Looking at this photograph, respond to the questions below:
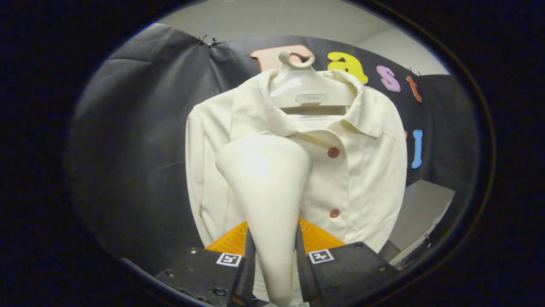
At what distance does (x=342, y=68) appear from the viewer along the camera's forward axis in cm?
45.1

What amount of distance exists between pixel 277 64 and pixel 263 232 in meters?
0.616

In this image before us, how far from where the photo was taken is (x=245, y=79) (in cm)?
50.3

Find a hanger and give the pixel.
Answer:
[308, 92]

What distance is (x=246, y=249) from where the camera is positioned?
0.073 m

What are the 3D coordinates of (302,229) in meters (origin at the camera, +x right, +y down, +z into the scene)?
(0.023, 0.073, 0.103)

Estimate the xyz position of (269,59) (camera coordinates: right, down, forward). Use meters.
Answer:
(-0.029, -0.474, 0.439)

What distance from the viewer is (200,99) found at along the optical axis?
1.398ft

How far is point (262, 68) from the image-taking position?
17.77 inches

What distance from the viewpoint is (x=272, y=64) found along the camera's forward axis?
444mm

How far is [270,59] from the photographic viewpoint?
0.439 metres

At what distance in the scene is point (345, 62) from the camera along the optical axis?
17.46 inches
